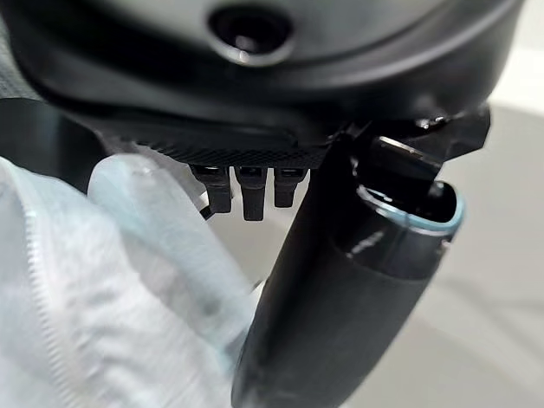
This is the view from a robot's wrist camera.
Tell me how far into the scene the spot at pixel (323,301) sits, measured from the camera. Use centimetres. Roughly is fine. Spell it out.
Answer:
Six centimetres
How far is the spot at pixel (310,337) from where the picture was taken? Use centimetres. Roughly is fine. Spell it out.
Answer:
Seven centimetres
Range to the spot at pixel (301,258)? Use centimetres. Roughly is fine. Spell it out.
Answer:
Seven centimetres
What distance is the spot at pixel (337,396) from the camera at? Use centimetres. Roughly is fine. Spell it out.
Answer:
Eight centimetres
